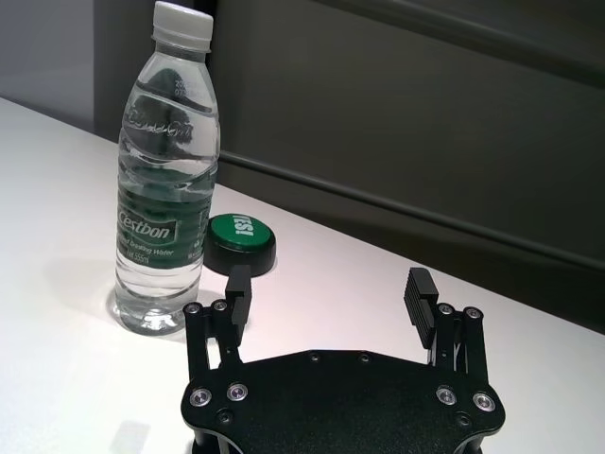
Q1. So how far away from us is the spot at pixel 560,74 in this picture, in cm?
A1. 70.9 centimetres.

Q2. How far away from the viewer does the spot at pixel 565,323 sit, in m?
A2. 0.496 metres.

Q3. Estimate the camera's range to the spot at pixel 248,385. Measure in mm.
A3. 104 millimetres.

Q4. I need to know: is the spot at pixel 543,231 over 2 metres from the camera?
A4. No.

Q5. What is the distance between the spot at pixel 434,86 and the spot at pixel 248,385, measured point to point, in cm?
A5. 91.1 centimetres.

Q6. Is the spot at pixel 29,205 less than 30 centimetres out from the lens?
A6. No.

